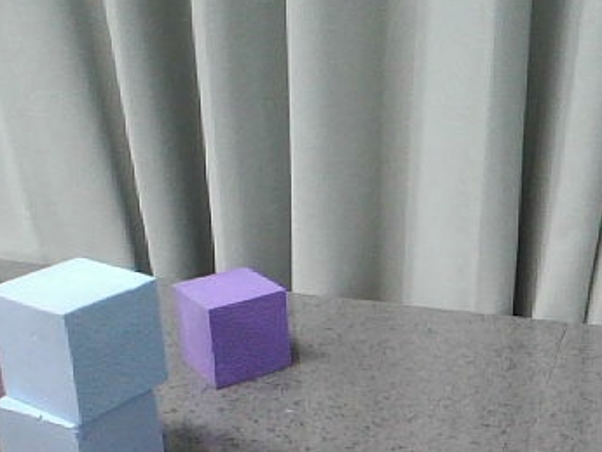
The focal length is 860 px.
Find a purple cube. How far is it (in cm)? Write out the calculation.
Pixel: (236, 342)
Endpoints: (228, 271), (239, 380)
Size in the image = √((239 - 228)² + (380 - 271)²) = 110 px
Real size ≈ 8.1 cm
Distance = focal length · real size / size in the image = 860 · 8.1 / 110 = 63.3 cm
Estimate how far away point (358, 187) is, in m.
0.722
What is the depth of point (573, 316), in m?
0.683
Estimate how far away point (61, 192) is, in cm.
79.4
